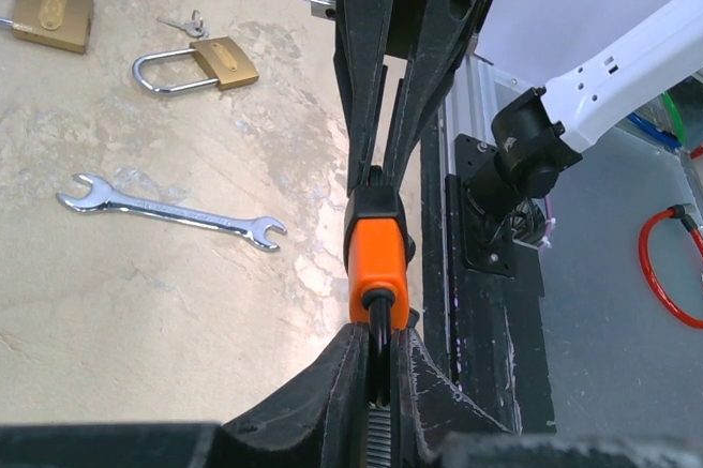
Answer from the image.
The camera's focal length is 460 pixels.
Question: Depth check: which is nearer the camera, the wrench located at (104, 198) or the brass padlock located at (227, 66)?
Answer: The wrench.

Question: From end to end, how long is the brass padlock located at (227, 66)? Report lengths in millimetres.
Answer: 113 millimetres.

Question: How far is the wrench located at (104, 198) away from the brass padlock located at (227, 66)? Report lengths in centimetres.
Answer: 19.2 centimetres.

